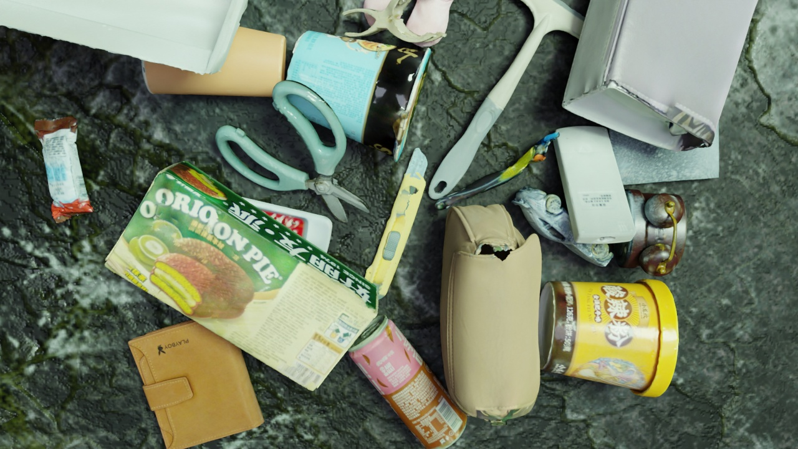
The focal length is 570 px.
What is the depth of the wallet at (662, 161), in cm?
61.4
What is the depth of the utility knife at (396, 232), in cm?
61.1
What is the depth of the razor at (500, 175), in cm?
58.8
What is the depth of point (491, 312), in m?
0.507
